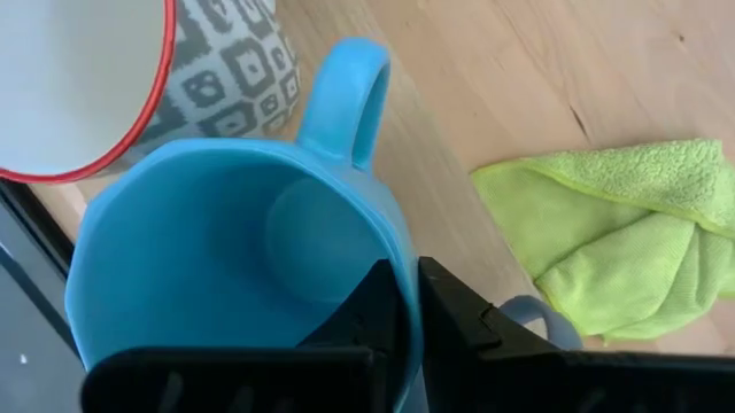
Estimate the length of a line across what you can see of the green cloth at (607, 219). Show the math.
Real span ~ 15.8 cm
Edges: (600, 150), (620, 337)
Span in pixels = sqrt((620 - 600)**2 + (337 - 150)**2) = 188 px
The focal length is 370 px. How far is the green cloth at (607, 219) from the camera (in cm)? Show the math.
Distance = focal length * real span / span in pixels = 370 * 15.8 / 188 = 31.1 cm
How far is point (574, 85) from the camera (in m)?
0.292
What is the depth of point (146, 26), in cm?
8.8
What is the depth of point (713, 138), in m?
0.281
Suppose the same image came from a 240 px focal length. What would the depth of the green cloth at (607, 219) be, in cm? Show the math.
Distance = focal length * real span / span in pixels = 240 * 15.8 / 188 = 20.2 cm
